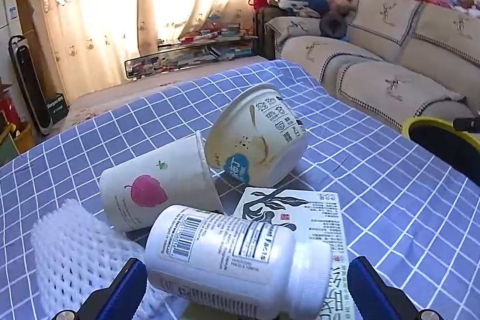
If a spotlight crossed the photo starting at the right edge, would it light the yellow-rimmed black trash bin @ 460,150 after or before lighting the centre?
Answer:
Before
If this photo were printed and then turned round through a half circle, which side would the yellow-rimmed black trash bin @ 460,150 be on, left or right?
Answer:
Left
